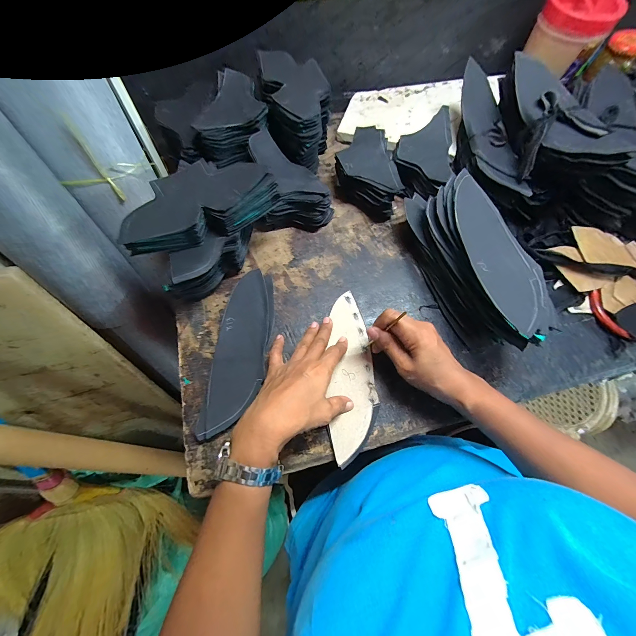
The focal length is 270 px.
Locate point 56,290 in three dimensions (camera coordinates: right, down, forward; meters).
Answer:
(-0.376, -0.039, 0.389)

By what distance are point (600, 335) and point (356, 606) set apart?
0.46 m

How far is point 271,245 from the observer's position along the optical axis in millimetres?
436

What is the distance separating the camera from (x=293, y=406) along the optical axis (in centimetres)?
25.8

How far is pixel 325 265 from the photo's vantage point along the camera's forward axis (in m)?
0.42

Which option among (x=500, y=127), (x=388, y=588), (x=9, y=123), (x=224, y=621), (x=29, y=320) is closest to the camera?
(x=388, y=588)

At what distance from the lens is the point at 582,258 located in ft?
1.33

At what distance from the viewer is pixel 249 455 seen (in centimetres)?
23.5

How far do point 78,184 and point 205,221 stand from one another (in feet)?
0.62

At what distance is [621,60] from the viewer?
47.6 centimetres

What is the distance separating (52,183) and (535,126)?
65.9 cm

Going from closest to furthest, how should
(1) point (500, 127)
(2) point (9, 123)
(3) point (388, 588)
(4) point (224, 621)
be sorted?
(3) point (388, 588) → (4) point (224, 621) → (2) point (9, 123) → (1) point (500, 127)

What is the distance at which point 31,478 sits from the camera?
44.8 centimetres

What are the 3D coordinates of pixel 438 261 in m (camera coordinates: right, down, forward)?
(0.169, -0.078, 0.377)

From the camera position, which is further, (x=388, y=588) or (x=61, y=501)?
(x=61, y=501)

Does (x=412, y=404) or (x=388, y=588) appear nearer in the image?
(x=388, y=588)

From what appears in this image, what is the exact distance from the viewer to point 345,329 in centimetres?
37.6

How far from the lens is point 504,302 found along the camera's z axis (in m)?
0.29

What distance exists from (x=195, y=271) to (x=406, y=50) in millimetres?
599

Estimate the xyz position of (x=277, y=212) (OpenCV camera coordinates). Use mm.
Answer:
(-62, -162, 414)

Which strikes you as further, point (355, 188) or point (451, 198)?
point (355, 188)

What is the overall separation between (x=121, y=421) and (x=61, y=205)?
1.530ft

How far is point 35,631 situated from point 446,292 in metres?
1.03
